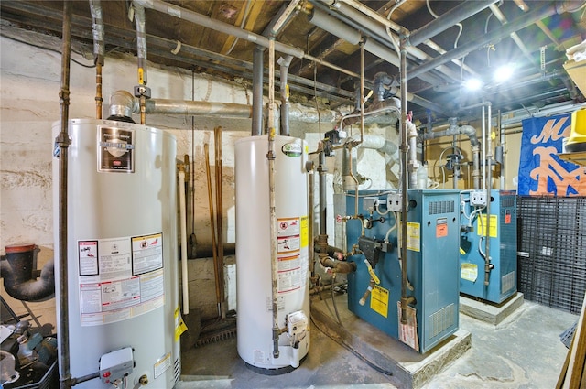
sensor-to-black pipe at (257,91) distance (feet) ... 6
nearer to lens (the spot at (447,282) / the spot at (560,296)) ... spot at (447,282)
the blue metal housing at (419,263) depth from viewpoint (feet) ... 5
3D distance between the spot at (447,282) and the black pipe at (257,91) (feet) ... 6
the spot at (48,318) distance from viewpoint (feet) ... 6
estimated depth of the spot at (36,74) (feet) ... 6
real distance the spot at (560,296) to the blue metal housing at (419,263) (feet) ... 6
